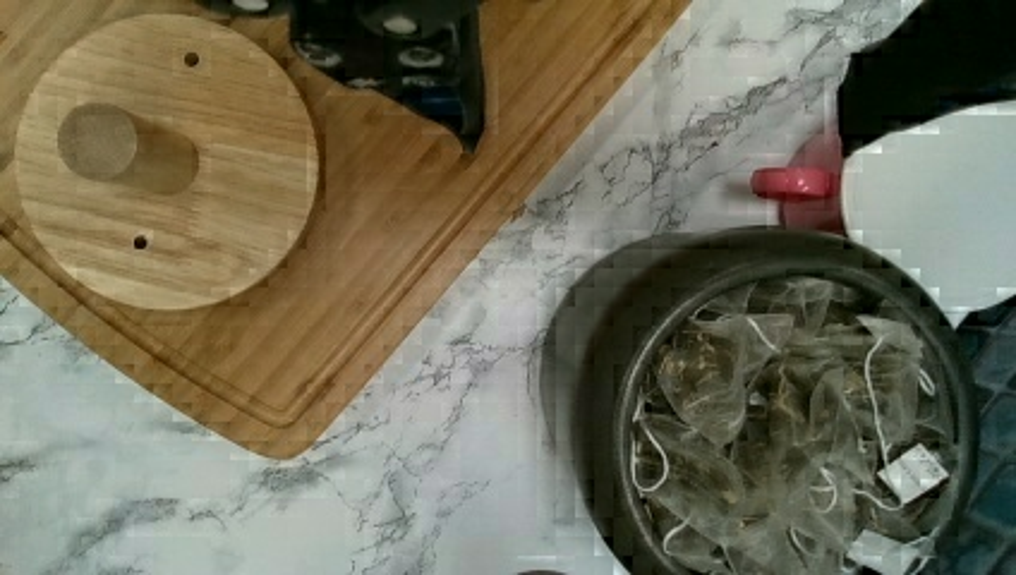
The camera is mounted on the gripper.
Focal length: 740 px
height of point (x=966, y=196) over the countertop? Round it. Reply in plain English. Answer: Its height is 8 centimetres.
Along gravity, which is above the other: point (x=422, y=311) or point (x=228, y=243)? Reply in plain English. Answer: Point (x=228, y=243) is higher.
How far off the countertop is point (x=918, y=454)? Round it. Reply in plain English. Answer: It's 14 centimetres up.
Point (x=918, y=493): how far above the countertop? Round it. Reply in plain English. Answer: It's 14 centimetres up.
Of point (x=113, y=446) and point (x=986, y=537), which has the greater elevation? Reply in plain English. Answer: Point (x=986, y=537) is higher.
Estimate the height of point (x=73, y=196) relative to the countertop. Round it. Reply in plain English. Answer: Its height is 4 centimetres.
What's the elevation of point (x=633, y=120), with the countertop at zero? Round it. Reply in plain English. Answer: Its height is 0 centimetres.
